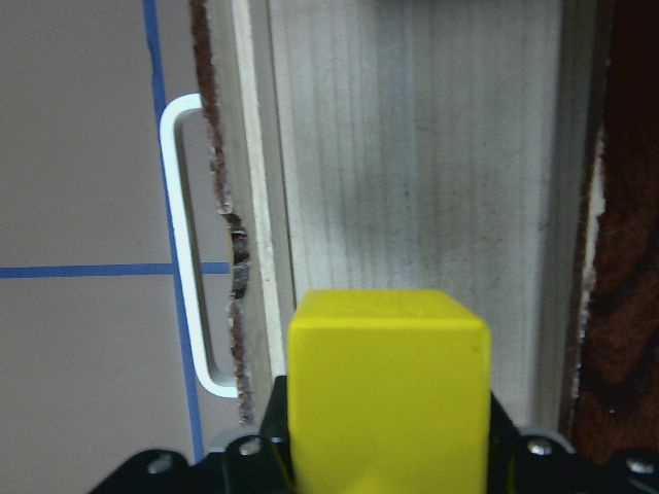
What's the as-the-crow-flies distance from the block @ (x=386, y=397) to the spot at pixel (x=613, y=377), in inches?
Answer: Roughly 5.4 inches in a straight line.
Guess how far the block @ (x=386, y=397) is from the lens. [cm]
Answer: Approximately 11.2 centimeters.
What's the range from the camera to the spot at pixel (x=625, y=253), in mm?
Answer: 188 millimeters or so.
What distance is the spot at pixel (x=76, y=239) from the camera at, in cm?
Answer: Roughly 41.2 centimeters from the viewpoint.
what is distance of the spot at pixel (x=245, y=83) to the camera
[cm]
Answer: Approximately 23.1 centimeters.
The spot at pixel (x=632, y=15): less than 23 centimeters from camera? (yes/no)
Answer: yes
